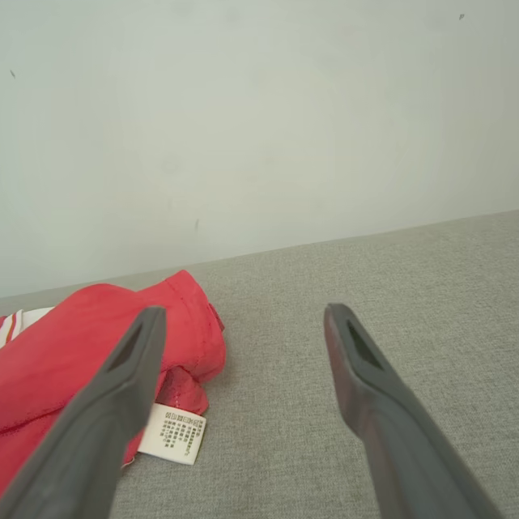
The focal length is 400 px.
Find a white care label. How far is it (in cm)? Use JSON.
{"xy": [173, 431], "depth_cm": 21.6}
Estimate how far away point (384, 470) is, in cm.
7.1
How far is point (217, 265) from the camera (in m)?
0.438
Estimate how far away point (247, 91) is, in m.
0.514
